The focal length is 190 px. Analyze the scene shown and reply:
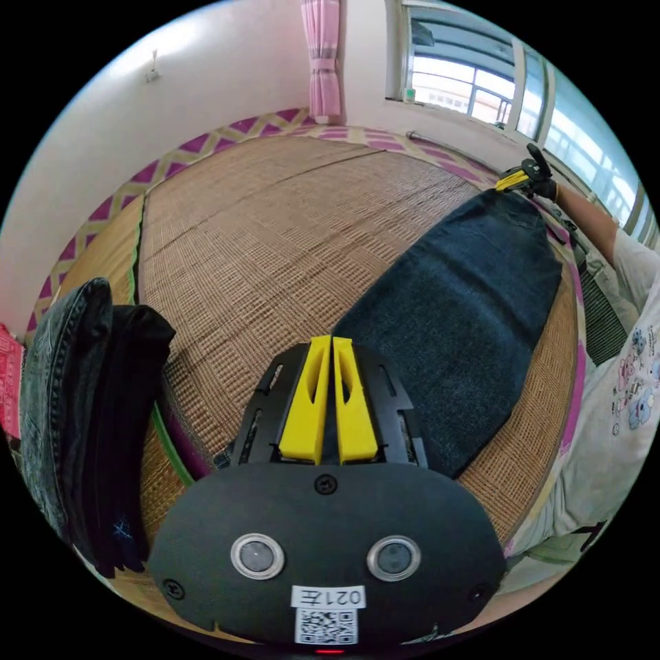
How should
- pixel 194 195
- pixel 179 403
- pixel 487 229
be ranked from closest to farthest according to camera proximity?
pixel 179 403, pixel 487 229, pixel 194 195

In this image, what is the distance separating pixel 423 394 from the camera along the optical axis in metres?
0.192

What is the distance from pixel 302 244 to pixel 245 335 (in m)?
0.185

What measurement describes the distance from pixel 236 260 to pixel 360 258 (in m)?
0.218

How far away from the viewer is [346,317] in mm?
243

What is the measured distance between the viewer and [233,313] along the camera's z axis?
10.32 inches

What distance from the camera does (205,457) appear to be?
183 mm

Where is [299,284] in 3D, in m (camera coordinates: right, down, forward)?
(-0.051, -0.077, 0.277)

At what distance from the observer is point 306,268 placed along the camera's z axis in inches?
11.39

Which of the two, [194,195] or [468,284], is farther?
[194,195]

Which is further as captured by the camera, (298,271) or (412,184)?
(412,184)

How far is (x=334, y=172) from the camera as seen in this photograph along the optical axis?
44.8 centimetres

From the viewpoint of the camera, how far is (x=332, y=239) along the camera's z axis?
31.5 centimetres

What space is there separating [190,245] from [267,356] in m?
0.355

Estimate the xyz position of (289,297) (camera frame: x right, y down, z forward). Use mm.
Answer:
(-64, -57, 269)

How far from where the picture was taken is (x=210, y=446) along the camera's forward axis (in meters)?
0.187

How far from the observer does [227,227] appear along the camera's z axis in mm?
354

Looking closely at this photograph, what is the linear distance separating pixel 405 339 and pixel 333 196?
0.375 metres

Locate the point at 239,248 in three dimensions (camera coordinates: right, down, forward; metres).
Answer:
(-0.178, -0.167, 0.319)

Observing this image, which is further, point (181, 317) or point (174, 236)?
point (174, 236)

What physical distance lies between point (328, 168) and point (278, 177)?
155mm

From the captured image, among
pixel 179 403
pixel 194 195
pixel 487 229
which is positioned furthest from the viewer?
pixel 194 195

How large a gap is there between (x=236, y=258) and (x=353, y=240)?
0.212 m
